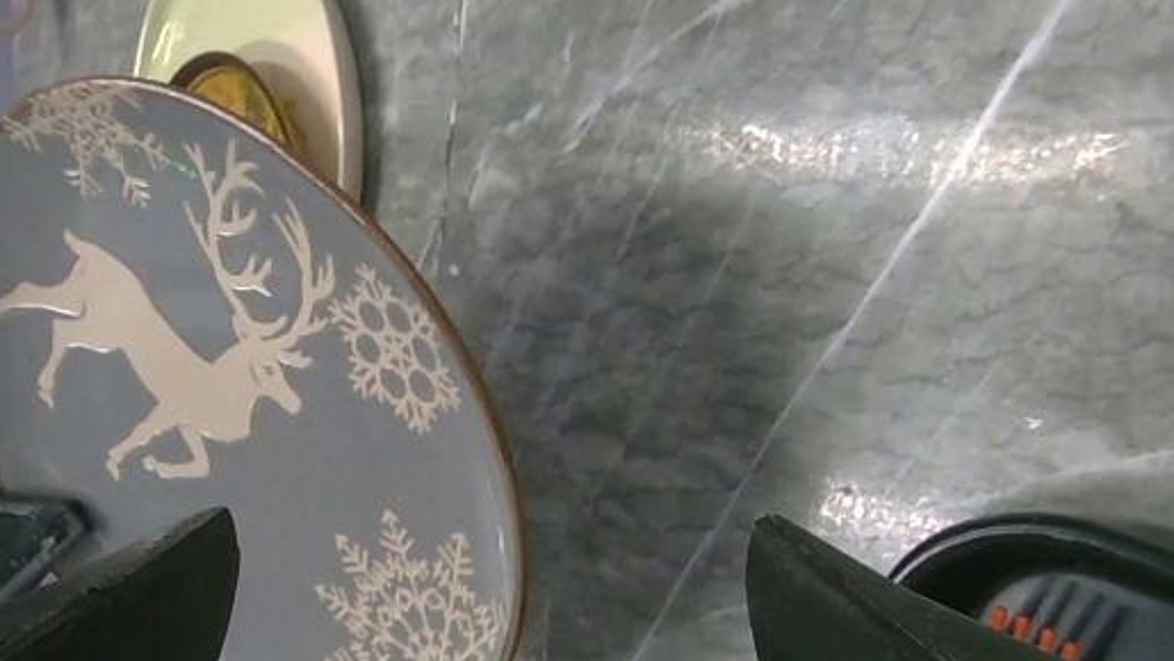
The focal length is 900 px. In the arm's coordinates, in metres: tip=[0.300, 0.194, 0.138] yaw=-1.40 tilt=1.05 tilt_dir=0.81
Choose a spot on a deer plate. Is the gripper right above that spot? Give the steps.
Deer plate: pixel (229, 404)
Where the gripper would land: (847, 457)
Gap right in the picture ≈ -0.135 m
Gap up in the picture ≈ 0.012 m
Picture right, in the arm's axes = (cos(yaw), sin(yaw)) = (cos(-1.40), sin(-1.40)) = (0.170, -0.985)
Picture up, in the arm's axes = (-sin(yaw), cos(yaw)) = (0.985, 0.170)
Move = gap right · picture right + gap up · picture up = -0.135 · (0.170, -0.985) + 0.012 · (0.985, 0.170) = (-0.011, 0.135) m
Goal = tip + move = (0.300, 0.194) + (-0.011, 0.135) = (0.289, 0.329) m
Length of the move = √((-0.011)² + 0.135²) = 0.135 m
Lined up (within 0.02 m)? 0.135 ≥ 0.02, so no
